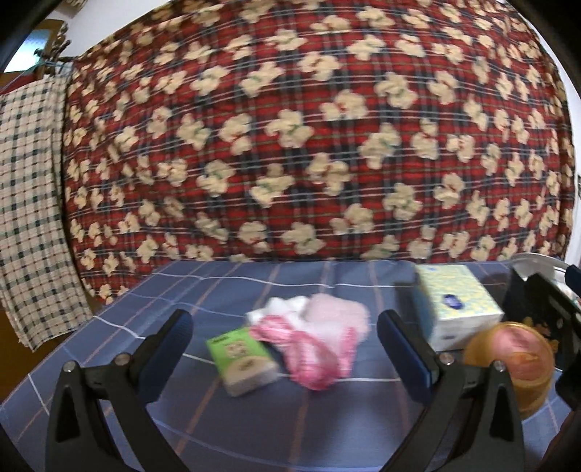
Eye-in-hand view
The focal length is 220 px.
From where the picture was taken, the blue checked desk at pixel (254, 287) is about 36.5 cm away.
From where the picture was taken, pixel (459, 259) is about 38.8 cm away.
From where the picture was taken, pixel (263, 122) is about 34.3 cm away.
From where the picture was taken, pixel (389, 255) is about 41.3 cm away.
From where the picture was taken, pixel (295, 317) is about 20.8 cm away.
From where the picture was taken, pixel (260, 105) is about 33.3 cm away.
